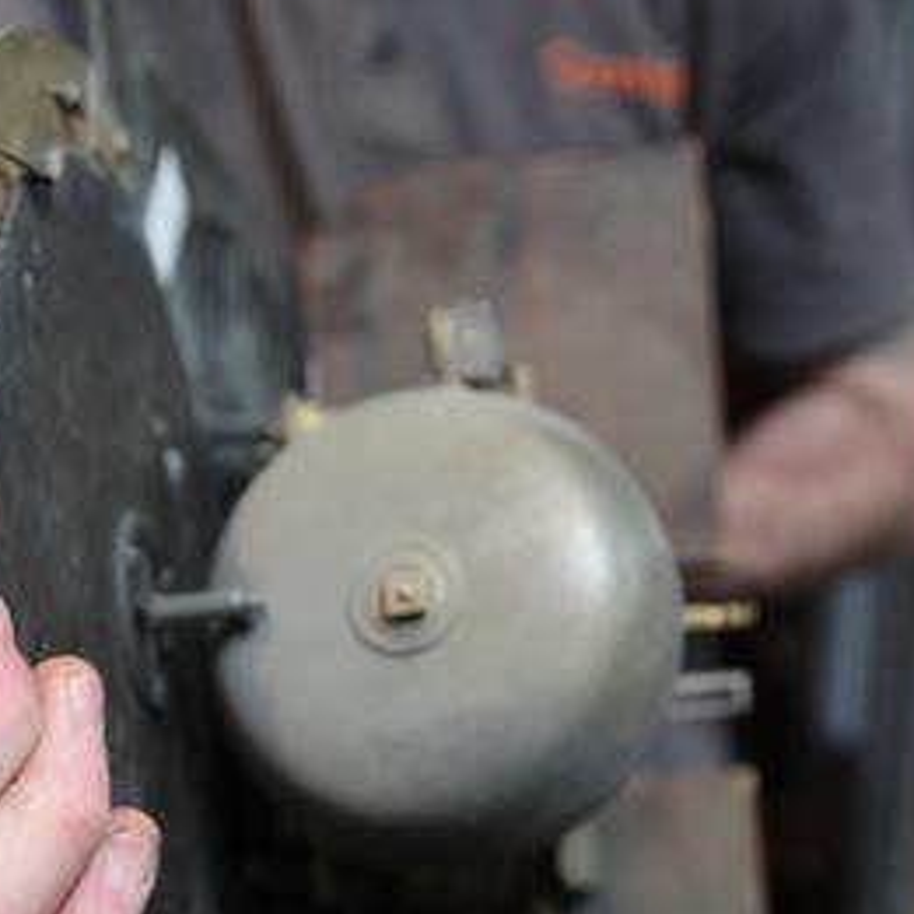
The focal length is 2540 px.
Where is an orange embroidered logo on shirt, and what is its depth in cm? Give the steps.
Pixel: (614, 75)
Endpoints: (544, 61), (688, 89)
Size in pixels = √((688 − 544)² + (89 − 61)²) = 147 px
Real size ≈ 6.3 cm
Depth = focal length × real size ÷ size in pixels = 2540 × 6.3 ÷ 147 = 108.9 cm
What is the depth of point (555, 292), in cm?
85.9
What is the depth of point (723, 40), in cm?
112.7
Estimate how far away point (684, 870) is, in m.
0.878
